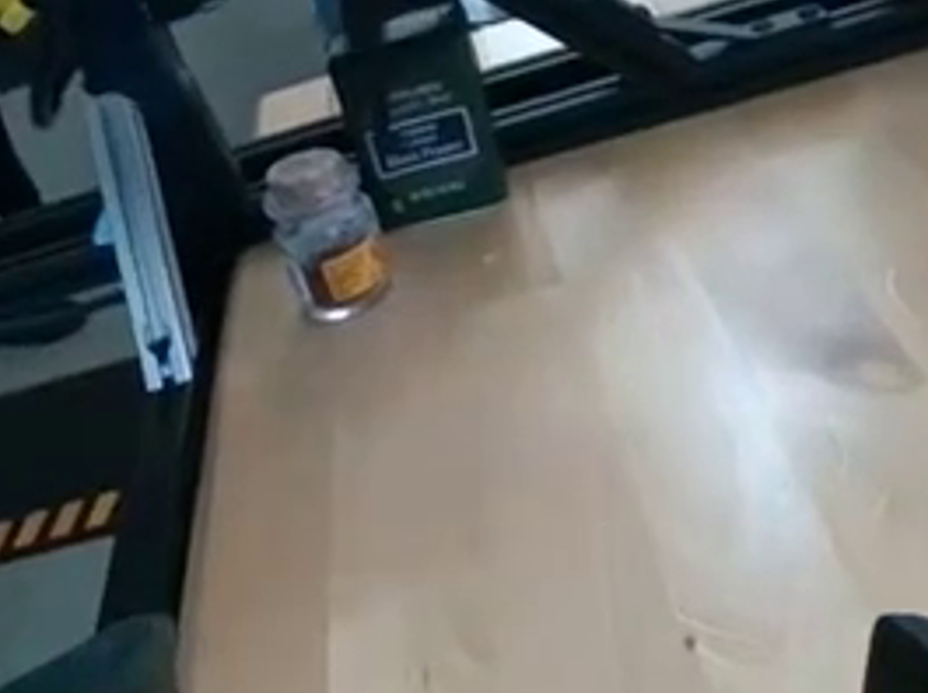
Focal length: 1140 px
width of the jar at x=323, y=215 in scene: 1.5 inches
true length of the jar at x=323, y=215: 2.5 inches
